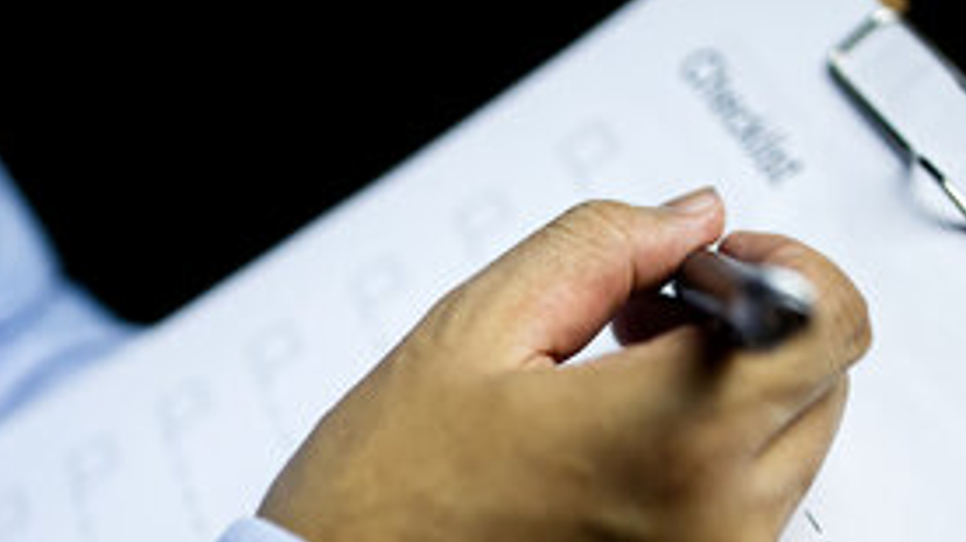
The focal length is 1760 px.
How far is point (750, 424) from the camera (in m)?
0.393
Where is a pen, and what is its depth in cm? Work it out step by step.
Position in the image: (743, 298)
Edges: (677, 274), (810, 316)
Apparent size = √((810 - 677)² + (316 - 274)²) = 139 px
Real size ≈ 2.9 cm
Distance = focal length · real size / apparent size = 1760 · 2.9 / 139 = 36.7 cm
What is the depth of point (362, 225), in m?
0.572
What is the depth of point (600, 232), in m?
0.429
